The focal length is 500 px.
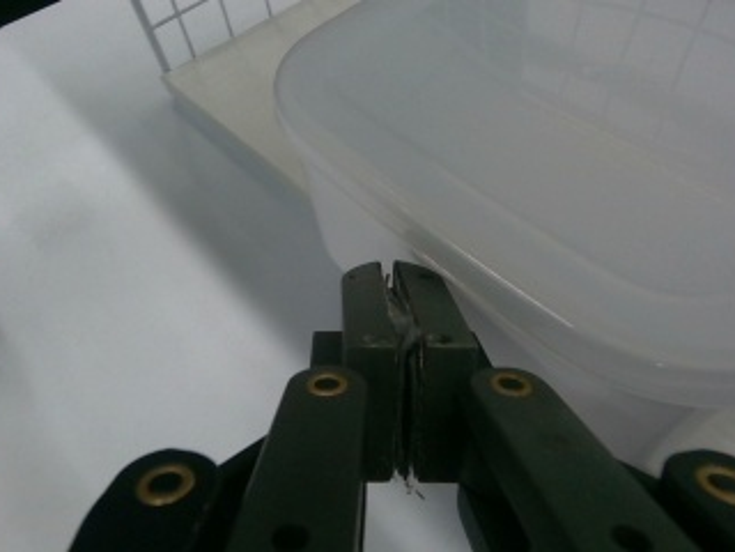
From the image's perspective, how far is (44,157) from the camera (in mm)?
238

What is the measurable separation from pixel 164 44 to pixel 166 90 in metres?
0.042

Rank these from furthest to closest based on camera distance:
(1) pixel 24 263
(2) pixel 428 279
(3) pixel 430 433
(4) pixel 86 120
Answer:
(4) pixel 86 120 > (1) pixel 24 263 > (2) pixel 428 279 > (3) pixel 430 433

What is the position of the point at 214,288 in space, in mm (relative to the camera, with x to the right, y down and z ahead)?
(-57, 5, 184)

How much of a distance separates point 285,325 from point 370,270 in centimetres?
6.9

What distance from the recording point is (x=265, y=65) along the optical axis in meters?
0.240

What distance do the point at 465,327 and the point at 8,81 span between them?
1.061 ft

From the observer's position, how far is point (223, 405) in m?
0.158

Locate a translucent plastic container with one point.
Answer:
(598, 187)

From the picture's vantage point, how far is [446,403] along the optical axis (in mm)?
79

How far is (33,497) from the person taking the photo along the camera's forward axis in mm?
146

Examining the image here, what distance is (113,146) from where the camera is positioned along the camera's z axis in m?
0.239

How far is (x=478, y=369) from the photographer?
0.081 meters

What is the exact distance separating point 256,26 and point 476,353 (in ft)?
0.813

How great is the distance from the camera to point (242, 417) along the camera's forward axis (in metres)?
0.155

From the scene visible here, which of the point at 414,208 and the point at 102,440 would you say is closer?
the point at 414,208

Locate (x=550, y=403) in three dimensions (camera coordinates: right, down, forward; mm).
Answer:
(25, 17, 69)

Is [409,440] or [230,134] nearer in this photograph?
[409,440]
